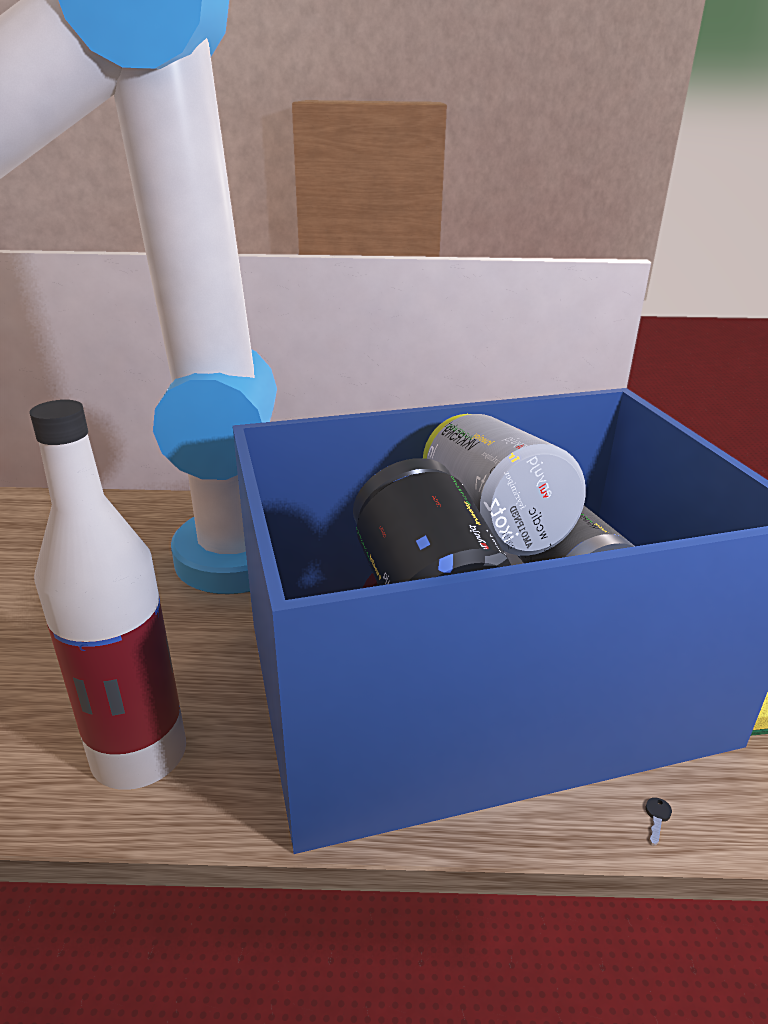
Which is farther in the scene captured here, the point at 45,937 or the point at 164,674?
the point at 45,937

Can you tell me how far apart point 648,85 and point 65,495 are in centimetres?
526.5

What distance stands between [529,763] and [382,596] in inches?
8.30

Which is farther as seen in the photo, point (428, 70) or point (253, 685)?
point (428, 70)

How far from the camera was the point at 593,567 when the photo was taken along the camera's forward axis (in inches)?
17.45

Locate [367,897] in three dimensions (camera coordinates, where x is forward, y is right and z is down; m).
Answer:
(1.425, -0.033, 0.771)

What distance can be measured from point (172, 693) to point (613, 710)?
1.090 ft

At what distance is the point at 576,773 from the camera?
55.0 cm

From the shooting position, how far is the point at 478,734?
495 millimetres

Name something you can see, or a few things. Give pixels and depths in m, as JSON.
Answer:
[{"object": "key", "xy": [657, 816], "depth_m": 0.534}, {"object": "jar", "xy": [512, 480], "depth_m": 0.495}]

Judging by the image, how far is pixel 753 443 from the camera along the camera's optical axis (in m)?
3.28

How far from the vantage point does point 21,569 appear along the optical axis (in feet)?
2.63

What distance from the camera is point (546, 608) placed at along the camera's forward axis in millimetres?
451

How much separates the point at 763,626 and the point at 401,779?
0.28 meters

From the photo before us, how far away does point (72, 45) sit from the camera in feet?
1.71

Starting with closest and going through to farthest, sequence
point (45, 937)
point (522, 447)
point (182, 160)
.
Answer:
1. point (522, 447)
2. point (182, 160)
3. point (45, 937)

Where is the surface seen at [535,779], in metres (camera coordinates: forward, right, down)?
(0.540, 0.115, 0.203)

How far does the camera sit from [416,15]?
3.44m
